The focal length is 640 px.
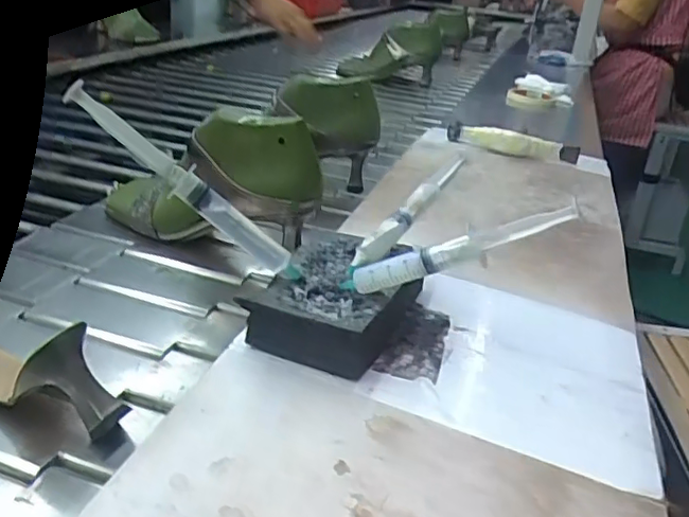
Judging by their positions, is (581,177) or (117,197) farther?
(581,177)

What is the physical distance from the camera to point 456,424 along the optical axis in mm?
352

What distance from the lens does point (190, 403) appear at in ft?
1.144

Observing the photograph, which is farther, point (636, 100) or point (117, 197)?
point (636, 100)

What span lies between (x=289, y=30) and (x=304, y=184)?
3.387ft

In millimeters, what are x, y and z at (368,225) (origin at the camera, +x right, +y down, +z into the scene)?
(22, -31, 605)

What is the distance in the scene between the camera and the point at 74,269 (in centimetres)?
57.2

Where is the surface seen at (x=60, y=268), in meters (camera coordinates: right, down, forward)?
(-0.252, 0.009, 0.573)

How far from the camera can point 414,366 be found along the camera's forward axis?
39.5cm

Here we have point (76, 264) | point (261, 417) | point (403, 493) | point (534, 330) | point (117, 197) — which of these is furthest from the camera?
point (117, 197)

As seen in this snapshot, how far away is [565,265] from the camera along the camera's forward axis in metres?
0.553

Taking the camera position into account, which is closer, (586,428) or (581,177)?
(586,428)

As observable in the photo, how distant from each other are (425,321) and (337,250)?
0.079 metres

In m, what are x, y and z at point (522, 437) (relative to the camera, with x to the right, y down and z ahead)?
(0.096, 0.097, 0.348)

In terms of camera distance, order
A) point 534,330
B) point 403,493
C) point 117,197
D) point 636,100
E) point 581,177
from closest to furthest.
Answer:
point 403,493
point 534,330
point 117,197
point 581,177
point 636,100

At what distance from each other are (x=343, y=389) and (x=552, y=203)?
14.94 inches

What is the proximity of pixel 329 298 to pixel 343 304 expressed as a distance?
0.012 metres

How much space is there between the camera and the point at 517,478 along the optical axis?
0.320 metres

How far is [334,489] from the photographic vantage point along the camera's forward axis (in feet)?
0.988

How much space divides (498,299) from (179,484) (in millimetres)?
276

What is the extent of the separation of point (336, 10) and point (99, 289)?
7.569ft

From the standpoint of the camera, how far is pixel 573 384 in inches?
15.61

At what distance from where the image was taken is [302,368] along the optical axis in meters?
0.381
